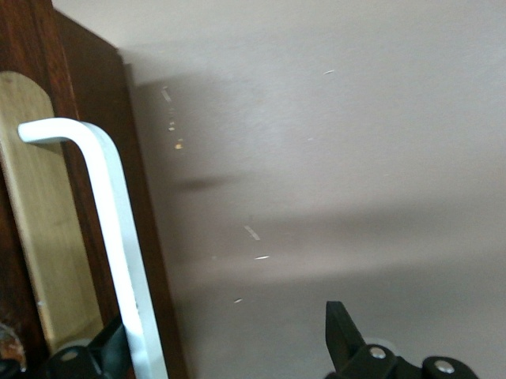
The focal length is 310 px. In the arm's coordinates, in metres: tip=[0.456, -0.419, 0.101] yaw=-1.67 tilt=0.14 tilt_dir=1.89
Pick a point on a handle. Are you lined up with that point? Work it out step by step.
Handle: at (111, 238)
Where the gripper would land: (259, 244)
Offset right in the picture ~ -0.043 m
Offset up in the picture ~ 0.050 m
Picture right, in the arm's axes = (cos(yaw), sin(yaw)) = (cos(-1.67), sin(-1.67)) = (-0.099, -0.995)
Picture up, in the arm's axes = (-sin(yaw), cos(yaw)) = (0.995, -0.099)
Move = offset right * picture right + offset up * picture up = -0.043 * (-0.099, -0.995) + 0.050 * (0.995, -0.099) = (0.054, 0.038) m
Target = tip + move = (0.456, -0.419) + (0.054, 0.038) = (0.510, -0.381) m
Length of the move = sqrt(0.054**2 + 0.038**2) = 0.066 m
Lined up (within 0.02 m)? 0.066 >= 0.02, so no
